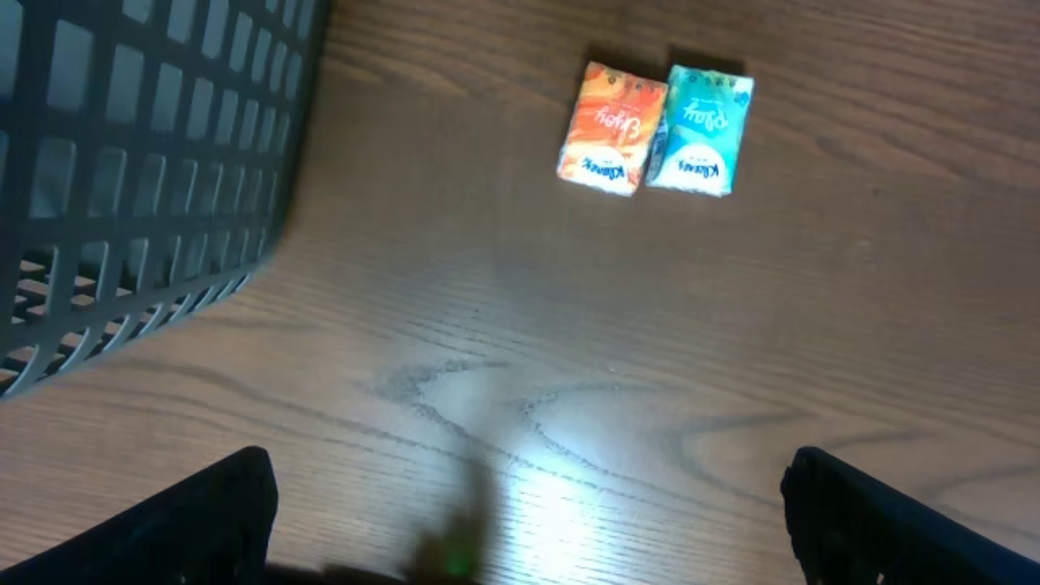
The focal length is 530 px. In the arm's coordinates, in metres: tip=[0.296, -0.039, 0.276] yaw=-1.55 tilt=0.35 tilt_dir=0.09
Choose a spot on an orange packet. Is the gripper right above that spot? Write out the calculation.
Orange packet: pixel (619, 106)
Spot straight below the gripper: (533, 297)
Gap right in the image ~ 0.054 m
Gap up in the image ~ 0.126 m
Image right, in the arm's axes = (cos(yaw), sin(yaw)) = (cos(-1.55), sin(-1.55)) = (0.021, -1.000)
Image up, in the arm's axes = (-sin(yaw), cos(yaw)) = (1.000, 0.021)
Move = gap right * image right + gap up * image up = 0.054 * (0.021, -1.000) + 0.126 * (1.000, 0.021) = (0.127, -0.051) m
Target = tip + move = (0.296, -0.039) + (0.127, -0.051) = (0.423, -0.090) m
Distance to move = sqrt(0.127**2 + (-0.051)**2) = 0.137 m
Lined up (within 0.02 m)? 0.137 >= 0.02, so no
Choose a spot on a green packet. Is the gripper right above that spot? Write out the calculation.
Green packet: pixel (699, 135)
Spot straight below the gripper: (533, 297)
Gap right in the image ~ 0.103 m
Gap up in the image ~ 0.107 m
Image right, in the arm's axes = (cos(yaw), sin(yaw)) = (cos(-1.55), sin(-1.55)) = (0.021, -1.000)
Image up, in the arm's axes = (-sin(yaw), cos(yaw)) = (1.000, 0.021)
Move = gap right * image right + gap up * image up = 0.103 * (0.021, -1.000) + 0.107 * (1.000, 0.021) = (0.109, -0.101) m
Target = tip + move = (0.296, -0.039) + (0.109, -0.101) = (0.405, -0.140) m
Distance to move = sqrt(0.109**2 + (-0.101)**2) = 0.149 m
Lined up (within 0.02 m)? 0.149 >= 0.02, so no
